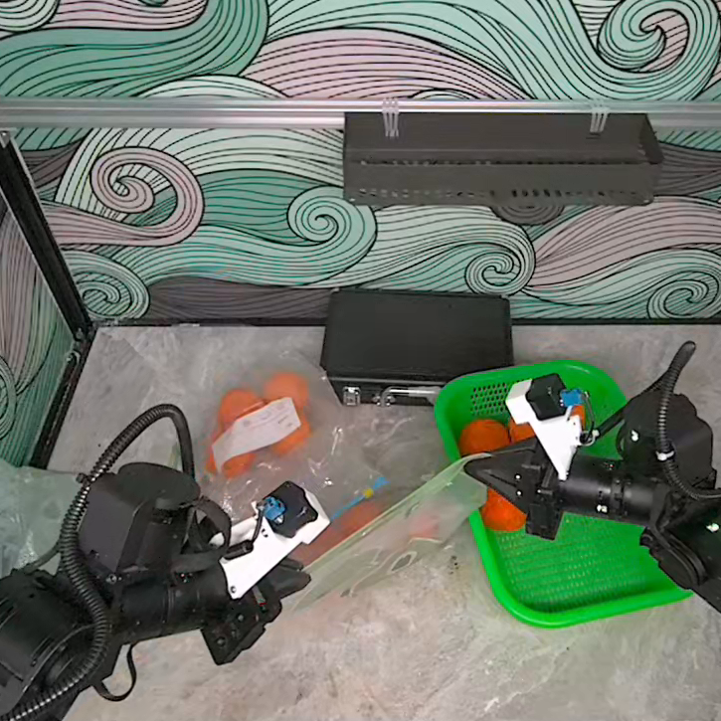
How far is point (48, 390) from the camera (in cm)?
117.9
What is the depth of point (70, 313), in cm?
122.6
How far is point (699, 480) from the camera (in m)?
0.595
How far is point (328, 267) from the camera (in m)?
1.191
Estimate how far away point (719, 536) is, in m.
0.575
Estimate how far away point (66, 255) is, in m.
1.164
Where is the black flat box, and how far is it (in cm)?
(363, 334), 114.6 cm
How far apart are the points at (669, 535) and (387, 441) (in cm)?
54.1
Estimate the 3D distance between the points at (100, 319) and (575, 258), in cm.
82.0
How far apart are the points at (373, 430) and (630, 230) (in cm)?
51.5
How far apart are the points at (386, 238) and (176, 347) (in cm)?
39.6
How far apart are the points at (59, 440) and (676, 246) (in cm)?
101.3
